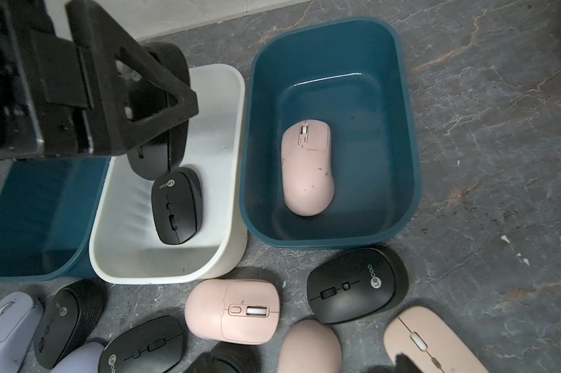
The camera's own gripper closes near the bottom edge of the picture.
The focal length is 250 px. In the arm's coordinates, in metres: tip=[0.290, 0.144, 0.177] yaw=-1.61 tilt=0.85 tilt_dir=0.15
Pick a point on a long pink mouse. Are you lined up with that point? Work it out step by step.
Long pink mouse: pixel (304, 370)
Going straight down, the gripper lands at: (342, 340)
Gap right in the image ≈ -0.031 m
Gap up in the image ≈ -0.022 m
Image right, in the arm's axes = (cos(yaw), sin(yaw)) = (cos(-1.61), sin(-1.61)) = (-0.039, -0.999)
Image up, in the arm's axes = (-sin(yaw), cos(yaw)) = (0.999, -0.039)
Move = gap right × image right + gap up × image up = -0.031 × (-0.039, -0.999) + (-0.022) × (0.999, -0.039) = (-0.021, 0.032) m
Goal = tip + move = (0.290, 0.144) + (-0.021, 0.032) = (0.269, 0.176) m
Length of the move = √((-0.021)² + 0.032²) = 0.038 m
Lined up (within 0.02 m)? 0.038 ≥ 0.02, so no
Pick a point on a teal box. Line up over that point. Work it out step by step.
Teal box: pixel (407, 113)
Going straight down, the gripper lands at: (342, 340)
Gap right in the image ≈ 0.073 m
Gap up in the image ≈ 0.183 m
Image right, in the arm's axes = (cos(yaw), sin(yaw)) = (cos(-1.61), sin(-1.61)) = (-0.039, -0.999)
Image up, in the arm's axes = (-sin(yaw), cos(yaw)) = (0.999, -0.039)
Move = gap right × image right + gap up × image up = 0.073 × (-0.039, -0.999) + 0.183 × (0.999, -0.039) = (0.180, -0.080) m
Goal = tip + move = (0.290, 0.144) + (0.180, -0.080) = (0.470, 0.064) m
Length of the move = √(0.180² + (-0.080)²) = 0.197 m
Already lined up (within 0.02 m)? 0.197 ≥ 0.02, so no
